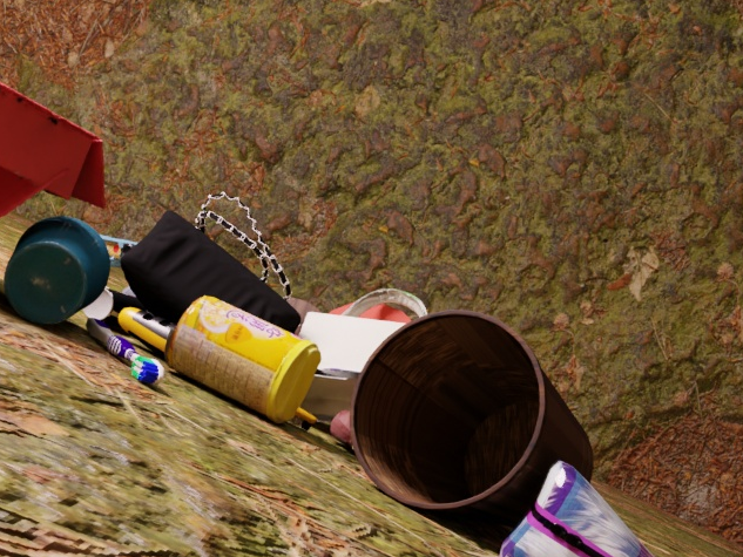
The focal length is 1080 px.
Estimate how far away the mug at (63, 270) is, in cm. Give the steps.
Opposite edges: (56, 216), (56, 324)
Actual span ~ 8.1 cm
Span in the image = 324 - 216 = 108 px
Distance from the camera = focal length * actual span / span in the image = 1080 * 8.1 / 108 = 81.0 cm
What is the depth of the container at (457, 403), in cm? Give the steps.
Opposite edges: (352, 444), (590, 444)
Actual span ~ 16.6 cm
Span in the image = 590 - 352 = 238 px
Distance from the camera = focal length * actual span / span in the image = 1080 * 16.6 / 238 = 75.3 cm
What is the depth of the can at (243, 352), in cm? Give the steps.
Opposite edges: (176, 323), (309, 390)
Actual span ~ 11.4 cm
Span in the image = sqrt((309 - 176)**2 + (390 - 323)**2) = 149 px
Distance from the camera = focal length * actual span / span in the image = 1080 * 11.4 / 149 = 82.6 cm
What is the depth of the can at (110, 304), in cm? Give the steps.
Opposite edges: (82, 312), (133, 292)
Actual span ~ 5.0 cm
Span in the image = sqrt((133 - 82)**2 + (312 - 292)**2) = 55 px
Distance from the camera = focal length * actual span / span in the image = 1080 * 5.0 / 55 = 98.2 cm
